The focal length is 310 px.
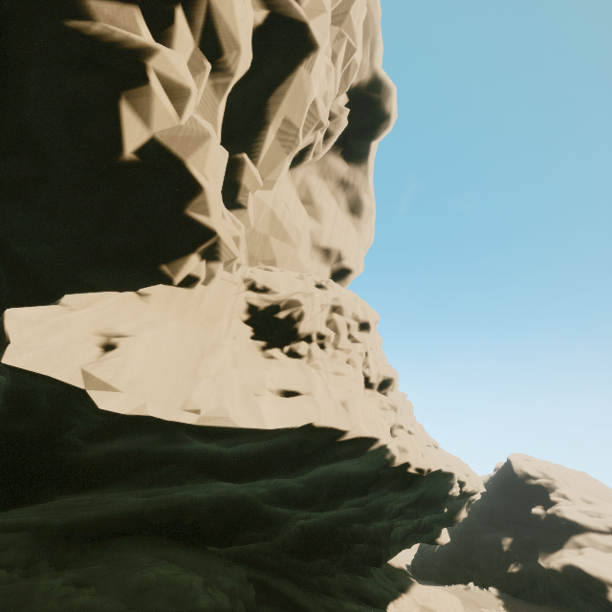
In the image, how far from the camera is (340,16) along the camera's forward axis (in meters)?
16.5

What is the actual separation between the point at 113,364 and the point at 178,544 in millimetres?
11097

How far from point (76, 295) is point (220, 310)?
4469 mm

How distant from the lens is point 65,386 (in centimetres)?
476

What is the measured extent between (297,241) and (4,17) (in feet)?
50.7

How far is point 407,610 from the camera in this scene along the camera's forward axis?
19766 mm

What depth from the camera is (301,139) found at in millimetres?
16219

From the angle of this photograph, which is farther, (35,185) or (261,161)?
(261,161)

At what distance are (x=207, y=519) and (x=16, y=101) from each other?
15177mm

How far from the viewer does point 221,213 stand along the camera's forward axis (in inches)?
433

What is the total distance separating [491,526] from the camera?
5122 centimetres

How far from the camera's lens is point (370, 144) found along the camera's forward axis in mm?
25422

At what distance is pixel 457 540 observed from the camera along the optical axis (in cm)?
5266

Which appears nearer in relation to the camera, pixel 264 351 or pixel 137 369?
pixel 137 369

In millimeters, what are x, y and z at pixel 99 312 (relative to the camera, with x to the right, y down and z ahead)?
(-4853, 146, 7207)

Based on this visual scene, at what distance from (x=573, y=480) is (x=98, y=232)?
73630 millimetres

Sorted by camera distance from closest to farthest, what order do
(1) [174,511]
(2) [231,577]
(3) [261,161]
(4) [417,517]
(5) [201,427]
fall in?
(5) [201,427]
(2) [231,577]
(1) [174,511]
(3) [261,161]
(4) [417,517]

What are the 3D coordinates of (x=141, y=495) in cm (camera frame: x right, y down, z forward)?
(-397, 457, 736)

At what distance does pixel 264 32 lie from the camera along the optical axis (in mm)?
11586

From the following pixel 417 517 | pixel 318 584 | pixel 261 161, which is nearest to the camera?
pixel 261 161

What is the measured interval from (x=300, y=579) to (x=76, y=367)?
71.7 feet

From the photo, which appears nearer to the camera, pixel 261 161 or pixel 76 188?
pixel 76 188

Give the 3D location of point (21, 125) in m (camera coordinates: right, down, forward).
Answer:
(-7.30, -4.63, 7.86)
